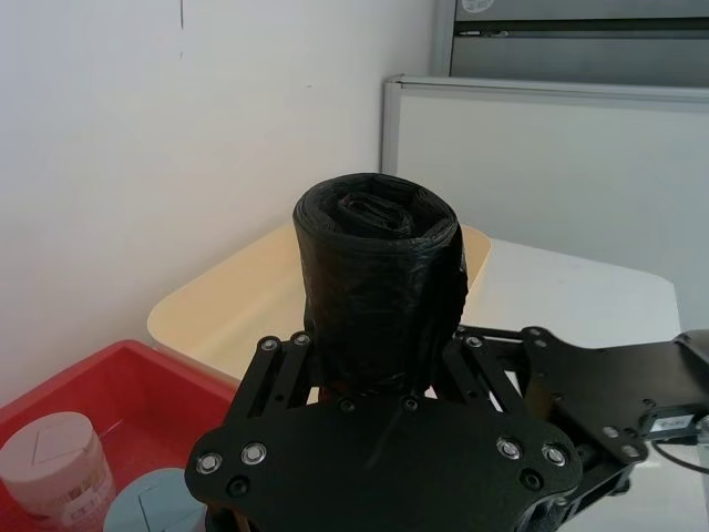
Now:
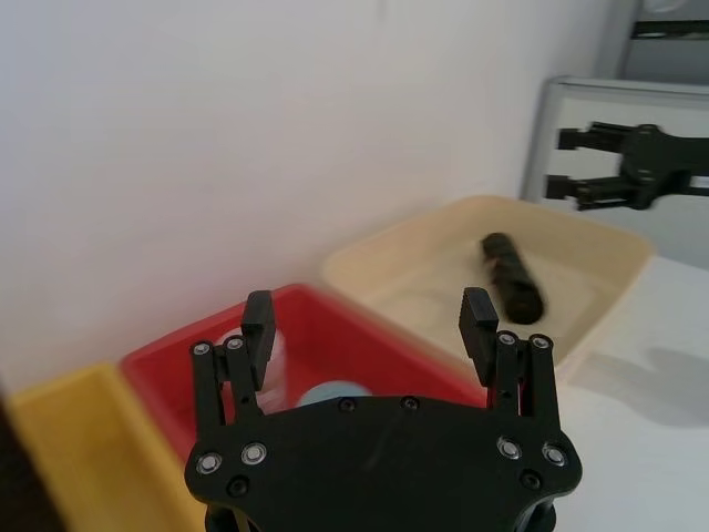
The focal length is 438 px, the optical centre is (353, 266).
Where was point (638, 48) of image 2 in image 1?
[461, 45]
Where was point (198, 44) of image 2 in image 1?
out of view
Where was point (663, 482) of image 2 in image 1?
hidden
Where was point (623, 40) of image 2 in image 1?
[448, 38]
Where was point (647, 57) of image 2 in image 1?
[470, 53]
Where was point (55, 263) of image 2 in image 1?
out of view
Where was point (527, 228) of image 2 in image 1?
hidden
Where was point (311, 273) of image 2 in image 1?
[148, 320]
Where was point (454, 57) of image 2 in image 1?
[280, 62]
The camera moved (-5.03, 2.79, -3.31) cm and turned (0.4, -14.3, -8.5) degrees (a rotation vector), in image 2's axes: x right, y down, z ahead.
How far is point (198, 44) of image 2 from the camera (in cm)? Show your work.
Same point in image 1: out of view, so can't triangulate
Depth by eye ≈ 33.6 cm
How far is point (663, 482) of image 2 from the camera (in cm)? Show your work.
Same point in image 1: hidden, so can't triangulate
Depth by eye ≈ 34.4 cm
